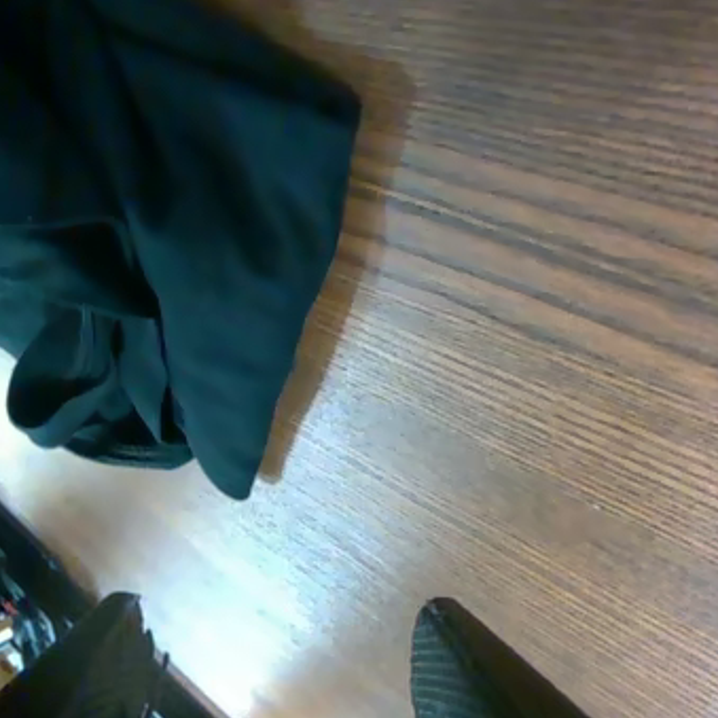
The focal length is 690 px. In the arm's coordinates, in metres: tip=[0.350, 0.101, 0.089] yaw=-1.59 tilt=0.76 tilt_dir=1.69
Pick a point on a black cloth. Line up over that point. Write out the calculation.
Black cloth: at (98, 145)
Going straight down, the gripper lands at: (579, 370)
Error right in the picture: about -0.139 m
Error up in the picture: about 0.035 m
Picture right, in the arm's axes = (cos(yaw), sin(yaw)) = (cos(-1.59), sin(-1.59)) = (-0.019, -1.000)
Picture up, in the arm's axes = (-sin(yaw), cos(yaw)) = (1.000, -0.019)
Move = error right * picture right + error up * picture up = -0.139 * (-0.019, -1.000) + 0.035 * (1.000, -0.019) = (0.038, 0.138) m
Goal = tip + move = (0.350, 0.101) + (0.038, 0.138) = (0.388, 0.239) m
Length of the move = sqrt(0.038^2 + 0.138^2) = 0.143 m
Lined up before the move (within 0.02 m)? 0.143 >= 0.02, so no
